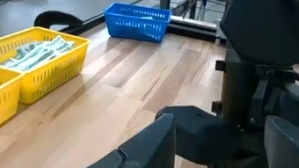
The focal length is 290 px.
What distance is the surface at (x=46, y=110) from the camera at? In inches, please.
approx. 16.5 in
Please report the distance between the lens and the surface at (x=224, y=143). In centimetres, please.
approx. 21.0 cm
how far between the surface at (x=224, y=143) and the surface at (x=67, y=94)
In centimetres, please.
approx. 31.1 cm
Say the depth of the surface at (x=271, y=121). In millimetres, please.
approx. 96 mm
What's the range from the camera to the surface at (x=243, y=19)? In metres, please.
approx. 0.174 m
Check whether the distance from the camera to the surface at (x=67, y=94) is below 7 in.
no
